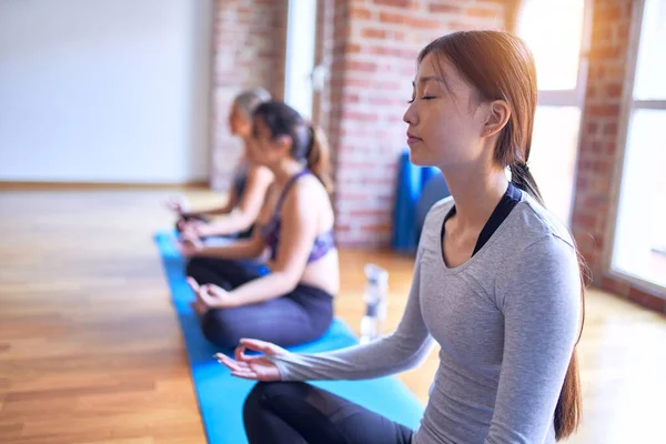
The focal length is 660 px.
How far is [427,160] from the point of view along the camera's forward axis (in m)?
1.08

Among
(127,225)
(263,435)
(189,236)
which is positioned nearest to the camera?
(263,435)

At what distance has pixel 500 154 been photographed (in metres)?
1.08

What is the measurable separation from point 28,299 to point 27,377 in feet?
3.02

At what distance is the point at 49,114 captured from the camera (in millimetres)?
6348

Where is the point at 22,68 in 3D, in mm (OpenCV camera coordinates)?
(-2928, -1451, 6191)

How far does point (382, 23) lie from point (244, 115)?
1232 millimetres

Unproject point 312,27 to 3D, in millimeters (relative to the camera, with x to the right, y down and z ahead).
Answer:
(-190, -1800, 6062)

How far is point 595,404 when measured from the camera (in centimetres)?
211

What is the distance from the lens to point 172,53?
259 inches

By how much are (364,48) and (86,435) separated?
2920 mm

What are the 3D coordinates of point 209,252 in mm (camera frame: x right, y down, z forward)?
(-531, 131, 2816)

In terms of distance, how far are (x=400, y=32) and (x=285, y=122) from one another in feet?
6.73

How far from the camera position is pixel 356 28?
13.1 feet

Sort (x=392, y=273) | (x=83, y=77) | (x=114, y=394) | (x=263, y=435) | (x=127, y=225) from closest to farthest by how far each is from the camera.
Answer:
(x=263, y=435) < (x=114, y=394) < (x=392, y=273) < (x=127, y=225) < (x=83, y=77)

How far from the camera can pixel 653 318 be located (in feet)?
9.82

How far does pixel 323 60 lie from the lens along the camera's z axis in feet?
16.7

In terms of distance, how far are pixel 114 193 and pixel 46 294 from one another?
3.37 metres

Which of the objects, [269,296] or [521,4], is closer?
[269,296]

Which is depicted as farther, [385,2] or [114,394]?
[385,2]

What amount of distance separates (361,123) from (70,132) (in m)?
3.60

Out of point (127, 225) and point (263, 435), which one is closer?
point (263, 435)

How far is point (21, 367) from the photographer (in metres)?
2.20
